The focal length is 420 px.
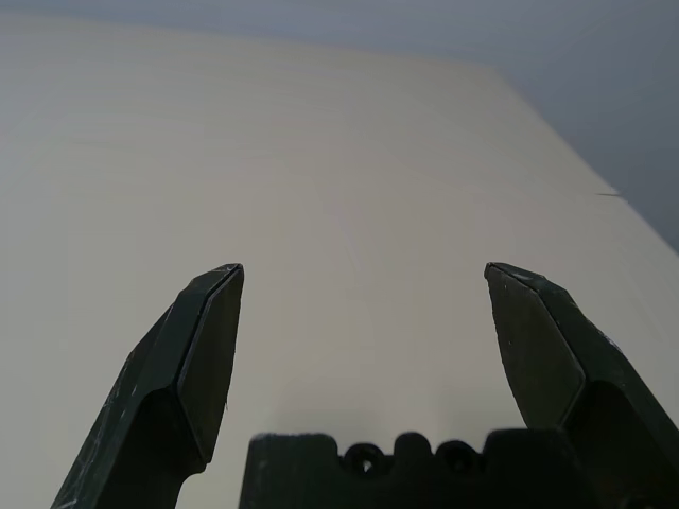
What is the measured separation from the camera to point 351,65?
68.6 cm

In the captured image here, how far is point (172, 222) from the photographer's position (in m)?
0.308

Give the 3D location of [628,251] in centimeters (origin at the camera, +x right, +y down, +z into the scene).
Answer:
(23.4, -0.2, 32.8)

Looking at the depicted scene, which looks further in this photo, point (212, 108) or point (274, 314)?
point (212, 108)

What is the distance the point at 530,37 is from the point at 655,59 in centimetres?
23.2

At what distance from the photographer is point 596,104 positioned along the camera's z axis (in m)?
0.761

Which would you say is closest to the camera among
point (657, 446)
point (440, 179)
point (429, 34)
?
point (657, 446)

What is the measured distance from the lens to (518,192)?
1.288ft

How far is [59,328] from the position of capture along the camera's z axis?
0.223 meters

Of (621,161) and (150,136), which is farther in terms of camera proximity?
(621,161)

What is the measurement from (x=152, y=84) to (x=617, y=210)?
550 millimetres

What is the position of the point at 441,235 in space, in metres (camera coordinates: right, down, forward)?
(0.084, -0.014, 0.323)

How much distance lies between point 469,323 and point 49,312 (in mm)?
241

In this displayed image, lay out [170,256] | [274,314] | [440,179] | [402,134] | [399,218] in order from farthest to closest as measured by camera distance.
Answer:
[402,134] → [440,179] → [399,218] → [170,256] → [274,314]

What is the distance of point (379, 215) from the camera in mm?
339

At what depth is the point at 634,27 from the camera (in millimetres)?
684

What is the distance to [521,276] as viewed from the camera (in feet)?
0.343

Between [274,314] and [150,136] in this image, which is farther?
[150,136]

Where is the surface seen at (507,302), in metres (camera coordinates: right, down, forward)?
(0.045, 0.012, 0.108)

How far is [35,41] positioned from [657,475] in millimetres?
791

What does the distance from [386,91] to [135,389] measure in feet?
1.995

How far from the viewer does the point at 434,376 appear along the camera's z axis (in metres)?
0.218

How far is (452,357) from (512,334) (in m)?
0.131
